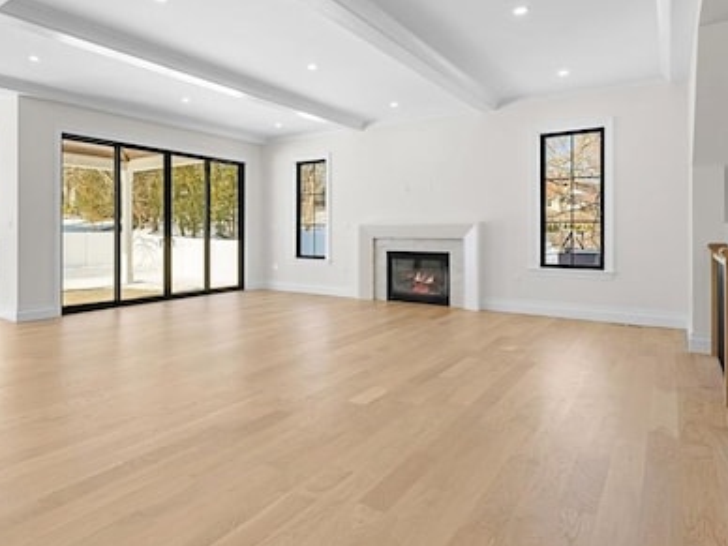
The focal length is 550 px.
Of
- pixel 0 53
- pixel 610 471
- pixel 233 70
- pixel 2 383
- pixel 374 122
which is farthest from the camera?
pixel 374 122

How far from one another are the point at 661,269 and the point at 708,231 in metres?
1.63

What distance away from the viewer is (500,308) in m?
7.71

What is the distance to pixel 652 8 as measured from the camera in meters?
4.63

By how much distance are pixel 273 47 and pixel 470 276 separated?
4.11 m

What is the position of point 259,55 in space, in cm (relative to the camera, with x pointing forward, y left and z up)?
(529, 105, 217)

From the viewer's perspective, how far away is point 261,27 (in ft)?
14.9

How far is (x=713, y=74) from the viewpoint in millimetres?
4082

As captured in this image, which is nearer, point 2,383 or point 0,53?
point 2,383

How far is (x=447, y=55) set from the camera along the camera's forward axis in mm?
5645

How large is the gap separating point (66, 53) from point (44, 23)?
3.30 feet

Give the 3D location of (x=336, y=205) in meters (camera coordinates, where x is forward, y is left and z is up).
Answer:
(9.07, 0.49, 1.12)

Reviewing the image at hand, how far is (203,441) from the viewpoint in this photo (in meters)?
2.75

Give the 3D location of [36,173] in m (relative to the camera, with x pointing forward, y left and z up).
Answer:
(6.25, 4.07, 1.23)

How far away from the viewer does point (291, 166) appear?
9.51 meters

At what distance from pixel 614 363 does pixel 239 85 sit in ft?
15.1

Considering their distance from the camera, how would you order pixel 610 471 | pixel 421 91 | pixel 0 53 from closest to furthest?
pixel 610 471 < pixel 0 53 < pixel 421 91

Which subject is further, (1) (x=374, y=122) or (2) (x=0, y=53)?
(1) (x=374, y=122)

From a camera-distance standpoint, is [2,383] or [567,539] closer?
[567,539]

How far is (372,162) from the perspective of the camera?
342 inches

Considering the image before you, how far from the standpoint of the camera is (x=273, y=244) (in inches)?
388

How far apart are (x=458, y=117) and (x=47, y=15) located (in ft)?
18.0

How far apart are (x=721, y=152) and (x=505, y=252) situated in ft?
9.74
